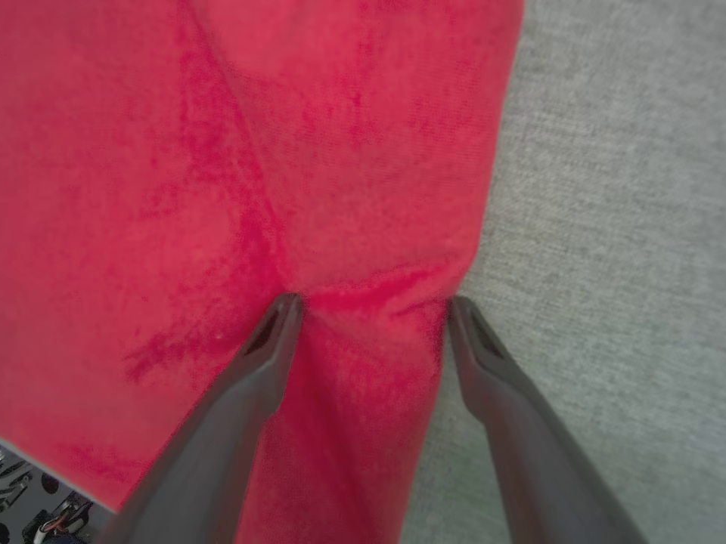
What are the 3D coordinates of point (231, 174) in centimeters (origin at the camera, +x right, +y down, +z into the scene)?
(-3.8, -2.9, 10.7)

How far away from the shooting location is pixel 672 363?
0.080 meters

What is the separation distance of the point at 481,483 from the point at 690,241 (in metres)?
0.075

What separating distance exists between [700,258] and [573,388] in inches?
1.55

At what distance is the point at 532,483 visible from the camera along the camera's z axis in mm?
61

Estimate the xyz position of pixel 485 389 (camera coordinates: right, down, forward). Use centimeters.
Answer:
(2.5, 2.4, 7.6)

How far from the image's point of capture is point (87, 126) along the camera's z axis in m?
0.113

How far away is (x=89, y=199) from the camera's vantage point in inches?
4.54

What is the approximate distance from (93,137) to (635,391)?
0.165 meters

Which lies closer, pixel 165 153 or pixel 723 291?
pixel 723 291

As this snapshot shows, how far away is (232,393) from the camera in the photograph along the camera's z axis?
0.072 metres

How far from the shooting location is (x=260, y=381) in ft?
0.251

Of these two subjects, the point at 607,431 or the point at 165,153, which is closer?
the point at 607,431

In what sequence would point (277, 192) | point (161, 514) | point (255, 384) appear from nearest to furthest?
point (161, 514) < point (255, 384) < point (277, 192)

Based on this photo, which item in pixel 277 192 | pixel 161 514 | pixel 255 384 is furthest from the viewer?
pixel 277 192

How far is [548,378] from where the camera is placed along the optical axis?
3.47 inches

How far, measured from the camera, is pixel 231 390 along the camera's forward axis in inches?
2.84

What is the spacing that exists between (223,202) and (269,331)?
0.142ft

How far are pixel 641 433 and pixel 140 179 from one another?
0.151 meters

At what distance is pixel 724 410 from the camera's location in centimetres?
7.7

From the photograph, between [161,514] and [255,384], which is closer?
[161,514]

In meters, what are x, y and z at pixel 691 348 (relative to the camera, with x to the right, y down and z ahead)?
(0.071, 0.017, 0.079)

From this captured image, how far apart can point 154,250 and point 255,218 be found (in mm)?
35
